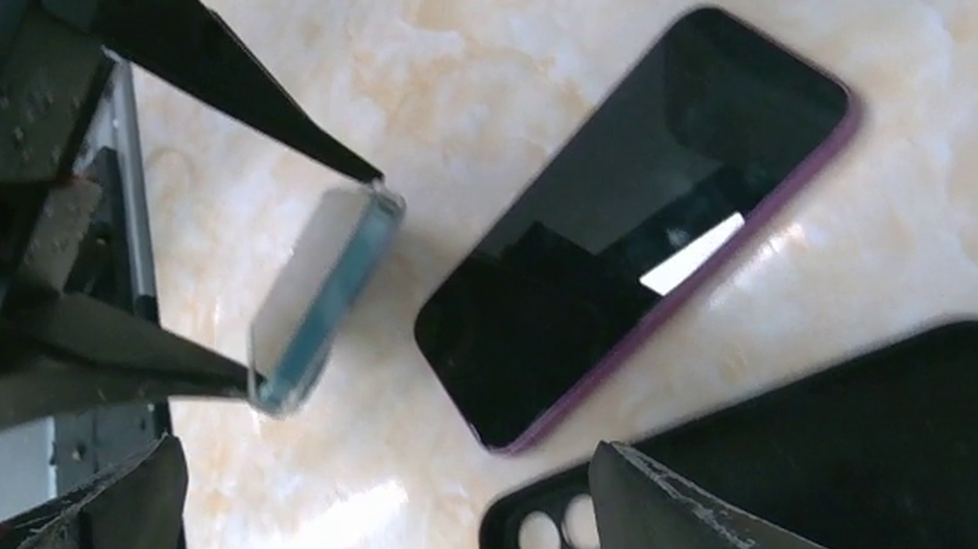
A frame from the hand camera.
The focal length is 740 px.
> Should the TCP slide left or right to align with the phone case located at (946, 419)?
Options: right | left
right
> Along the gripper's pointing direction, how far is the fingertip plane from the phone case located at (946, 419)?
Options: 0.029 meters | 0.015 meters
0.015 meters
